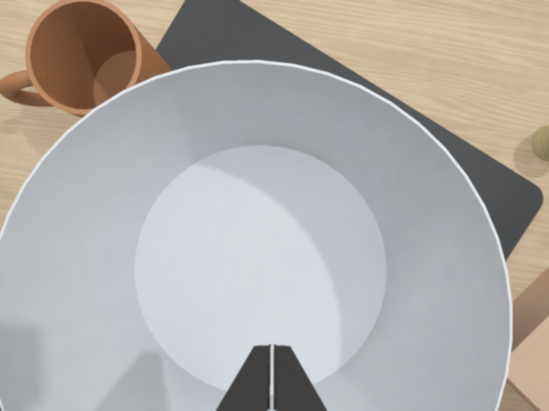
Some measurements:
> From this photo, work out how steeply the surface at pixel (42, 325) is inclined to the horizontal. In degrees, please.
83
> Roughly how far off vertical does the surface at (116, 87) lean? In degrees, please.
90
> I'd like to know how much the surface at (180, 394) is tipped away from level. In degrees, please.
78
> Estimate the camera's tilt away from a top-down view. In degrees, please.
2
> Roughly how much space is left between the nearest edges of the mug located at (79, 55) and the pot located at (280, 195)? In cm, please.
2.3
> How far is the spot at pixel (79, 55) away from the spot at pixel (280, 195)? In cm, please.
17.6
